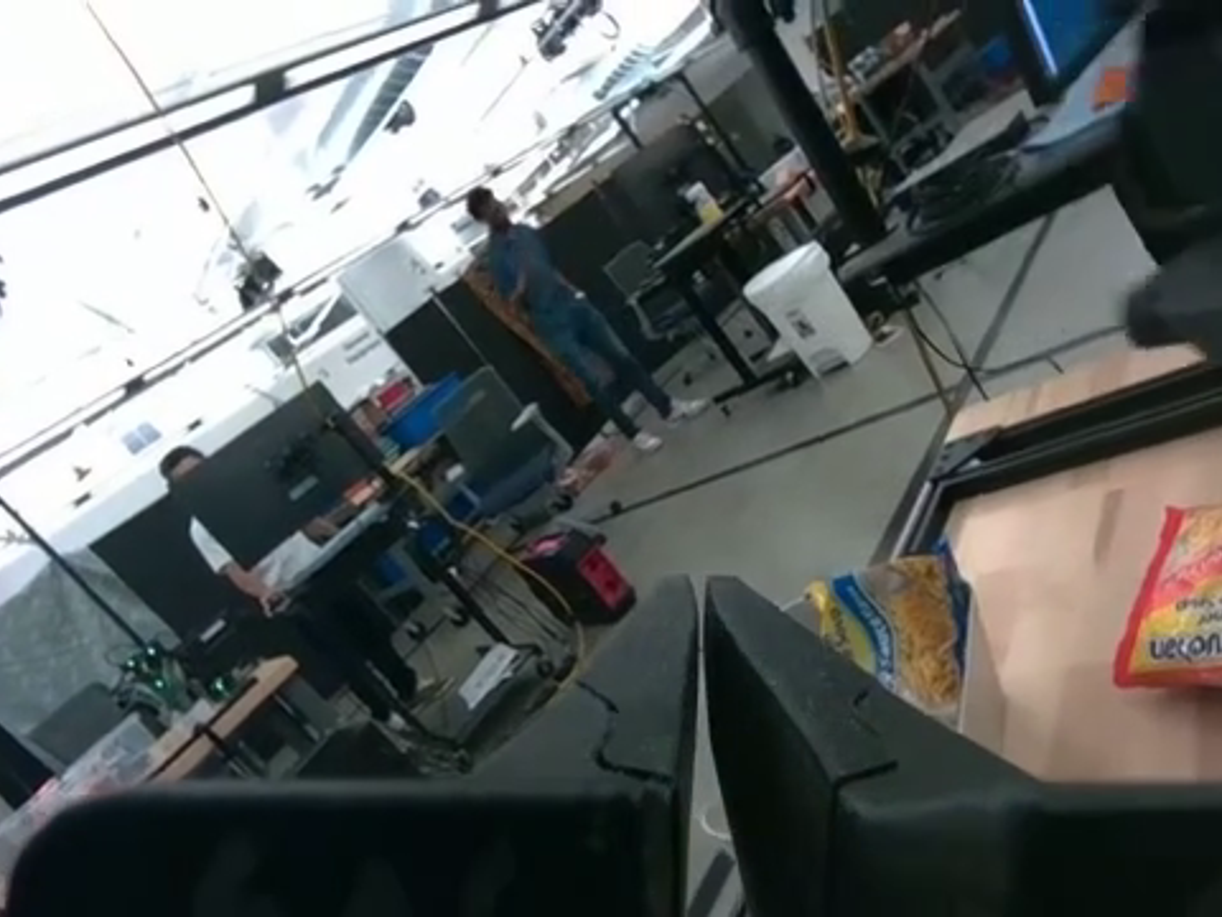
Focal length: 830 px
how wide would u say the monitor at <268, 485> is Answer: 1.3 feet.
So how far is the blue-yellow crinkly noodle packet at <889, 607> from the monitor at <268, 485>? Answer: 9.4 feet.
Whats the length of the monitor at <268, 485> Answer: 2.1 feet.
